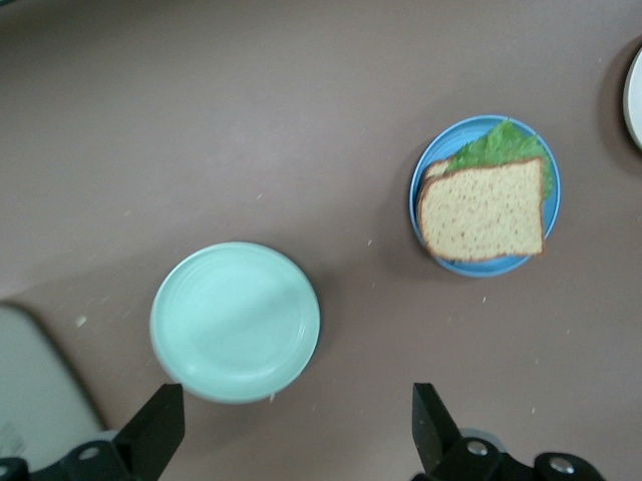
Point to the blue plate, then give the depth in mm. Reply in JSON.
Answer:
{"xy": [416, 179], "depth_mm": 486}

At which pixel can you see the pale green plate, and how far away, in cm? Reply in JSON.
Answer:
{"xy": [235, 321], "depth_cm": 48.3}

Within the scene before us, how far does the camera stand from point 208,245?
472 mm

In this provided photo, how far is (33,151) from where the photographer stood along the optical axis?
434 mm

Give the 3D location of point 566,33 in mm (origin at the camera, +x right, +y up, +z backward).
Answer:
(305, 267, -486)

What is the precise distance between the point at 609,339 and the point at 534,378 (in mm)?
124

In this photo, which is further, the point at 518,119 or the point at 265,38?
the point at 518,119

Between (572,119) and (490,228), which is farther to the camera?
(572,119)

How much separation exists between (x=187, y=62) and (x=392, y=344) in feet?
1.41

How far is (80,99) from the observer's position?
17.00 inches

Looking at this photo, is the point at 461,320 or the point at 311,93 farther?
the point at 461,320

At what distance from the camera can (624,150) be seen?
1.699ft

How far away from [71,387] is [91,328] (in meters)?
0.07

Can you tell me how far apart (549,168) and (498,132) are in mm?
91

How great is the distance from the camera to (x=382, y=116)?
1.561ft

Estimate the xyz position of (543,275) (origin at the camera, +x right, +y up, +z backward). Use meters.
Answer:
(0.301, -0.042, -0.531)

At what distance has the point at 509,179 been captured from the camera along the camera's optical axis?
44.0 cm

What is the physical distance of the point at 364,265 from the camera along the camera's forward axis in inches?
19.69

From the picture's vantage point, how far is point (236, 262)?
0.47 meters

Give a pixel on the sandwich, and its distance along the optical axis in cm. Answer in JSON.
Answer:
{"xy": [482, 208], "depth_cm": 44.9}
